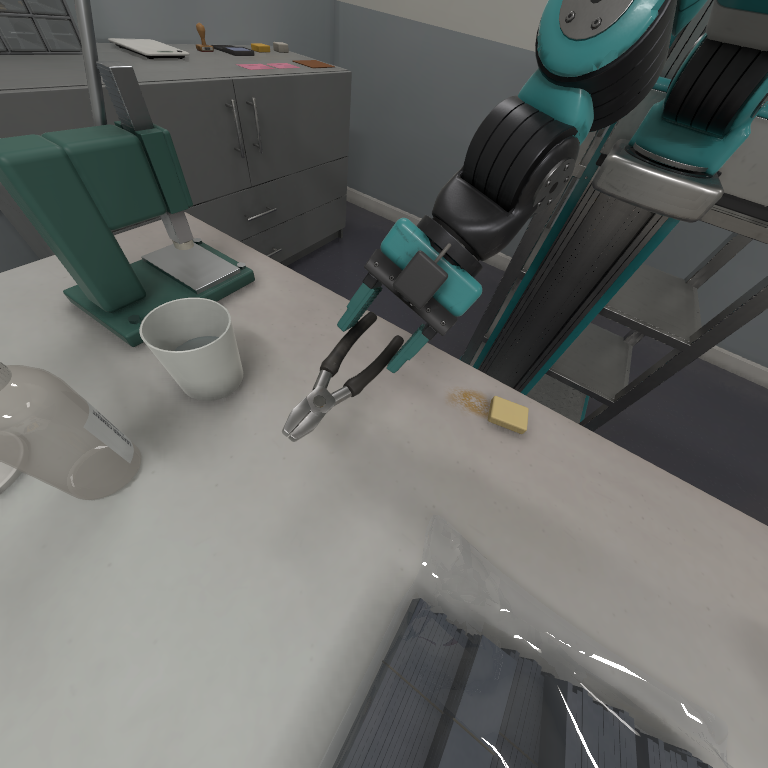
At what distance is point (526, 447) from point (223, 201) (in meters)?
1.456

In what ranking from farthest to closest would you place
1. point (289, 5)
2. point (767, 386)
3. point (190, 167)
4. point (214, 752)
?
point (767, 386) → point (289, 5) → point (190, 167) → point (214, 752)

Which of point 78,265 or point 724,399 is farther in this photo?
point 724,399

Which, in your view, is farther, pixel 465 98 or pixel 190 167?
pixel 465 98

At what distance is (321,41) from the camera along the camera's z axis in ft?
5.836

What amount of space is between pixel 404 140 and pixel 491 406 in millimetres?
2237

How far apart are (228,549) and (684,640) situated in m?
0.441

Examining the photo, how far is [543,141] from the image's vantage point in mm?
207

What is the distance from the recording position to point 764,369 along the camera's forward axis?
171.6 cm

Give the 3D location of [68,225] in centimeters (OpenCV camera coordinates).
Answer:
(-33.5, -16.8, 32.4)

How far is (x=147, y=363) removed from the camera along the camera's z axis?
0.394 metres

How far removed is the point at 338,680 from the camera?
0.242 m

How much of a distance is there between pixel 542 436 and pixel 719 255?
1.005 metres

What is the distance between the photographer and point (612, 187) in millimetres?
490

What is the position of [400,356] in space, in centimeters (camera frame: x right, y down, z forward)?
(1.6, -2.7, 30.1)

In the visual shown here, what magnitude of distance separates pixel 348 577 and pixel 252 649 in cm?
8.9

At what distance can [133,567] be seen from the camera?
266 millimetres

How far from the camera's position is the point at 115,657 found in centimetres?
23.2

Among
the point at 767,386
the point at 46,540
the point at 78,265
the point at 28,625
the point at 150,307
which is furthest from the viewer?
the point at 767,386

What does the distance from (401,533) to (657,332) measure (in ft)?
2.892

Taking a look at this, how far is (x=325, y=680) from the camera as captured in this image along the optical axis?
0.790 ft

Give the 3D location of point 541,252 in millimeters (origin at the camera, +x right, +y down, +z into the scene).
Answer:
(418, -349, 810)

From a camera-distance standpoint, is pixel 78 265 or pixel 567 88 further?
pixel 78 265
